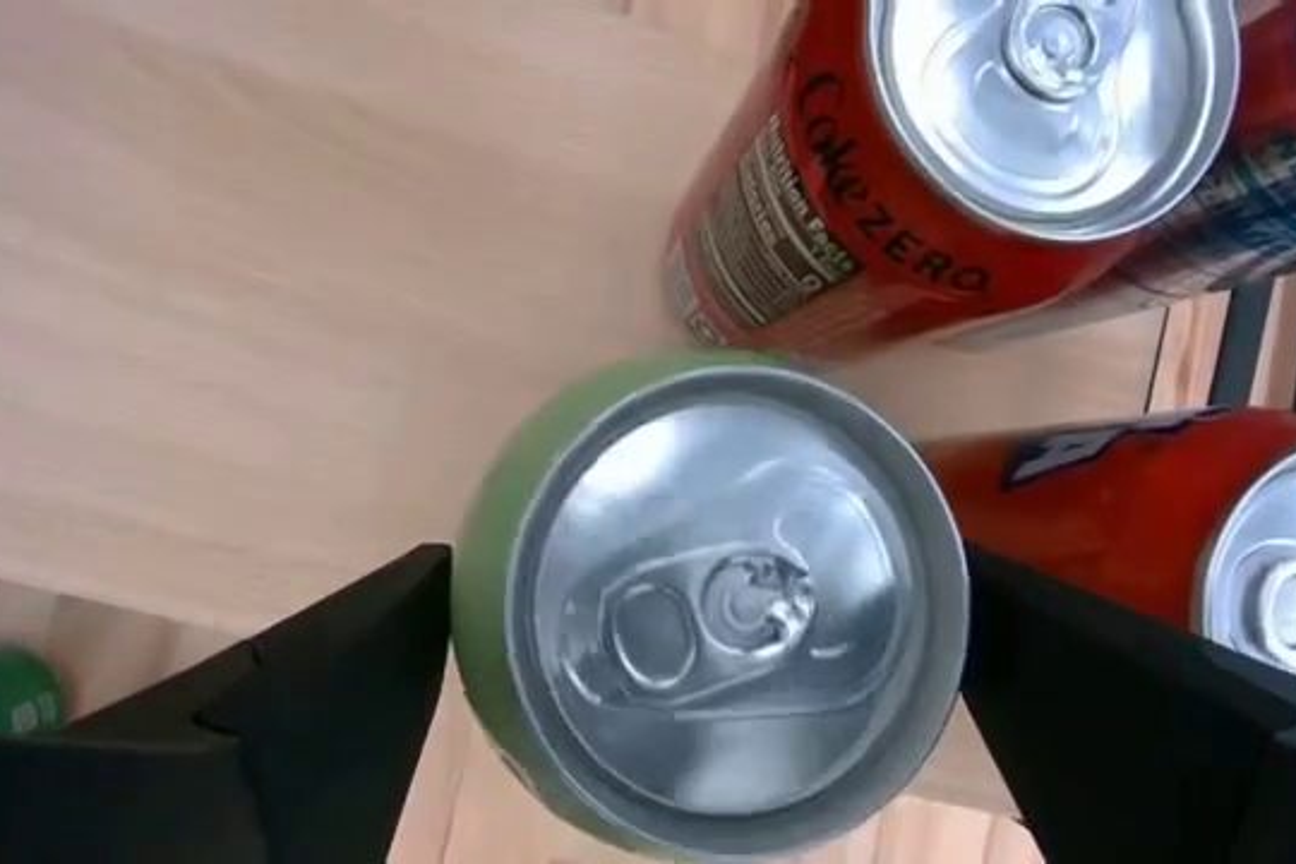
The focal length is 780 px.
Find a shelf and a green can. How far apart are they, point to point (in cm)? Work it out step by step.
Shelf: pixel (229, 289), depth ≈ 21.1 cm
Green can: pixel (706, 603), depth ≈ 8.8 cm
Offset in the image plane ≈ 13.2 cm
Depth offset = 21.1 − 8.8 = 12.3 cm
Total distance = √(offset in the image plane² + depth offset²) = √(13.2² + 12.3²) = 18.0 cm
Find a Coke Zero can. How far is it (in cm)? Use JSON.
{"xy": [949, 145], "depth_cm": 11.1}
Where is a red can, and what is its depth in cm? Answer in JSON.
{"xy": [1282, 577], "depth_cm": 11.3}
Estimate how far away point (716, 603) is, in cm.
8.8
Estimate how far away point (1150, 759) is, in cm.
6.8
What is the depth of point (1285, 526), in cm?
11.5
